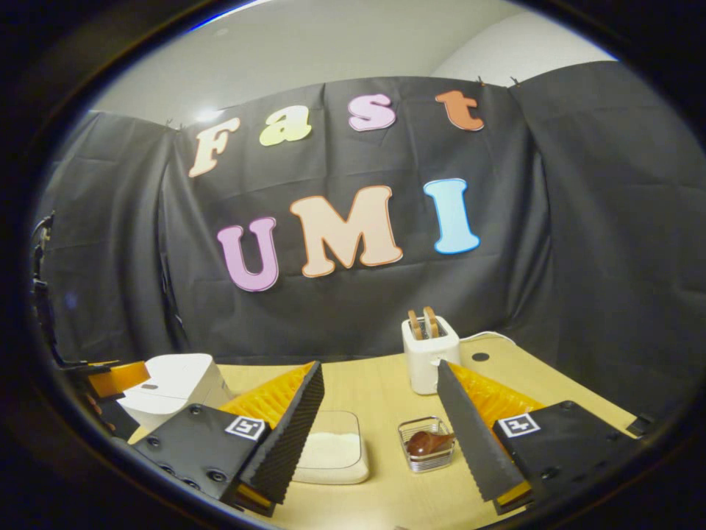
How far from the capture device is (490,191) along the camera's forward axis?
0.742 meters

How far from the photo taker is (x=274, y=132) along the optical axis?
0.745m

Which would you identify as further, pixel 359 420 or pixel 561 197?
pixel 561 197

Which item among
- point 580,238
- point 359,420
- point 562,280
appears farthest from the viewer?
point 562,280

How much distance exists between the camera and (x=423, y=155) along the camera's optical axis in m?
0.736

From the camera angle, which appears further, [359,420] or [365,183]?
[365,183]

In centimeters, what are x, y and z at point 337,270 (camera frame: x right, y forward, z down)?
(-5.3, 79.1, 2.1)

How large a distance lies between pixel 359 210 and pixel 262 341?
0.637m

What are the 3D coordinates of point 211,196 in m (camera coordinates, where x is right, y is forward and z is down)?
(-0.558, 0.766, -0.298)

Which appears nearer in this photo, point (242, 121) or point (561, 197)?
point (561, 197)

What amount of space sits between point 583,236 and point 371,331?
2.826ft

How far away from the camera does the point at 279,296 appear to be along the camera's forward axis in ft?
2.573

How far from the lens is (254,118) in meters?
0.749

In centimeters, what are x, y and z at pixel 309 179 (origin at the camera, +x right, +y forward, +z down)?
(-16.1, 78.0, -33.8)

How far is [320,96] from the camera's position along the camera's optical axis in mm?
748

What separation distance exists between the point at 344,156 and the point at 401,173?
21.3 centimetres

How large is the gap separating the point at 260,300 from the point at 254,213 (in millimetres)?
344

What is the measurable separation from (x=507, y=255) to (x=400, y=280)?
0.426 meters

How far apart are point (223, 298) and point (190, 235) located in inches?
12.94

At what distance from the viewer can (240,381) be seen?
0.570 metres

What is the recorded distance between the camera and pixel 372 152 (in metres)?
0.763

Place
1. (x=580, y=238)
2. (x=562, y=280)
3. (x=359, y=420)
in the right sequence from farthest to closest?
(x=562, y=280), (x=580, y=238), (x=359, y=420)

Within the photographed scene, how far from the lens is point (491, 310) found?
30.34 inches
